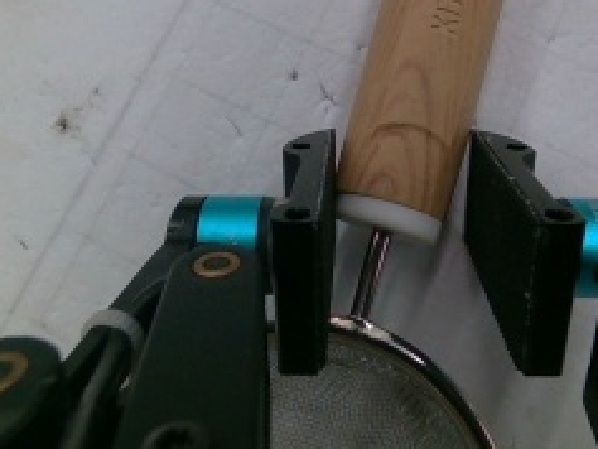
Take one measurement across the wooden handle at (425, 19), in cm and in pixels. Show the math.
True size: about 2.1 cm
Edges: (383, 8), (490, 37)
Apparent size = sqrt((490 - 383)^2 + (37 - 8)^2) = 111 px
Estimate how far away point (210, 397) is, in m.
0.046
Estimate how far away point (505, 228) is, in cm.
7.8
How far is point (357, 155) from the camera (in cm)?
8.6
